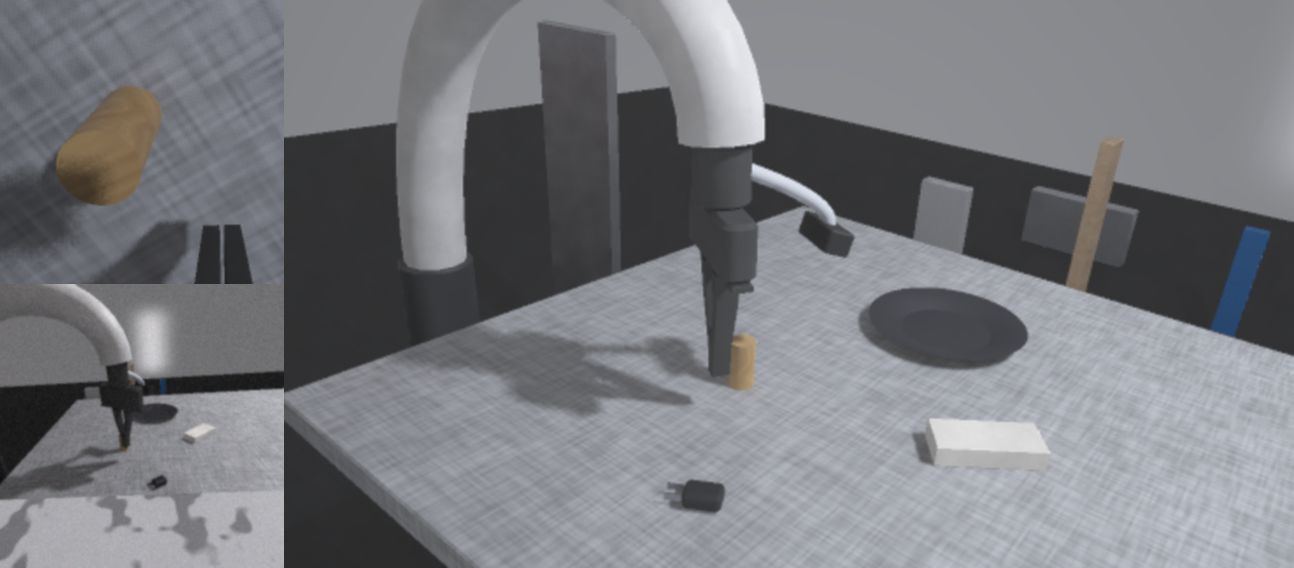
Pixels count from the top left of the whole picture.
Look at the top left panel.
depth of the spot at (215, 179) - 18.5 cm
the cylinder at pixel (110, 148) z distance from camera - 12.9 cm
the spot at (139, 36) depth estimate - 16.4 cm
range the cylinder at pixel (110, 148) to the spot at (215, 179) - 7.4 cm
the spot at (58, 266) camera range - 22.1 cm
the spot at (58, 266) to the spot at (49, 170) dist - 5.5 cm
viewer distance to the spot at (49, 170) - 19.8 cm
